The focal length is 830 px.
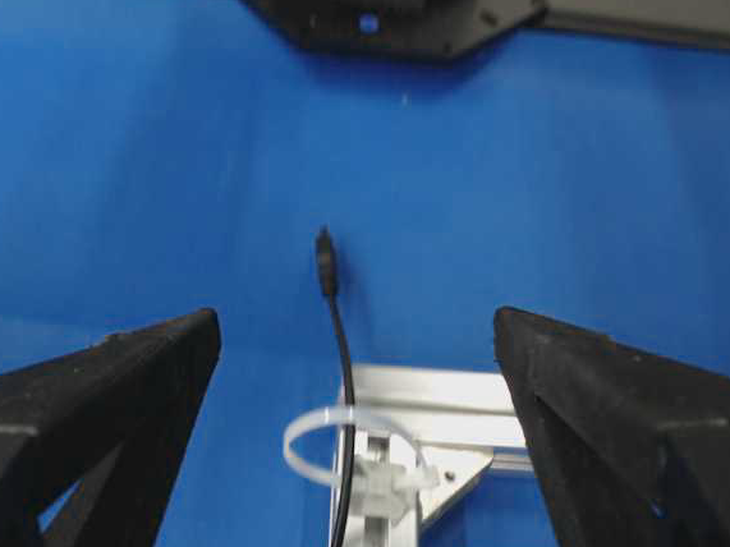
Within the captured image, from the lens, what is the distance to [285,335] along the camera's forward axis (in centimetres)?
36.1

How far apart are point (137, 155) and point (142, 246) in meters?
0.061

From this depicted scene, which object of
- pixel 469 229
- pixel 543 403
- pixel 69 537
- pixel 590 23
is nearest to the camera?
pixel 69 537

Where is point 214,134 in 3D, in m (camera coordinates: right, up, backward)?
(-0.079, 0.073, -0.436)

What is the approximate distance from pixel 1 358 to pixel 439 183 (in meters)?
0.222

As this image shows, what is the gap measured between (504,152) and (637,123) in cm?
8.5

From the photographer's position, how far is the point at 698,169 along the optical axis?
450mm

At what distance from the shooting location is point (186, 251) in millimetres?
386

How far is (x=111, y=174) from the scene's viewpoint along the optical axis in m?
0.413

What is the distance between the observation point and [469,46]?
1.564 feet

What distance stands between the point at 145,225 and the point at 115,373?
0.988 feet

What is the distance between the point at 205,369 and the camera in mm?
150

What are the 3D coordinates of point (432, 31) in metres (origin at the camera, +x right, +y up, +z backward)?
(0.039, 0.139, -0.479)

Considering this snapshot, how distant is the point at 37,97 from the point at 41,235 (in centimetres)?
10.0

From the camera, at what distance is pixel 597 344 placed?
0.117 metres

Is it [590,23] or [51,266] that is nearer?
[51,266]

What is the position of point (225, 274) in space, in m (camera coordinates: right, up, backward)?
(-0.064, 0.000, -0.379)

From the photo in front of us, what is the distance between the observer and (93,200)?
401 millimetres

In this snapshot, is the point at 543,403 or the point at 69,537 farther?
the point at 543,403

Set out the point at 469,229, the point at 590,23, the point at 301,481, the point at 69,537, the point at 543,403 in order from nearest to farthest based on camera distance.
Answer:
1. the point at 69,537
2. the point at 543,403
3. the point at 301,481
4. the point at 469,229
5. the point at 590,23

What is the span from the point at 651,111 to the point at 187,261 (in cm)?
27.8

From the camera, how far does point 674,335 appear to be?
37.8 centimetres

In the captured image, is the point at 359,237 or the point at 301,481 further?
the point at 359,237
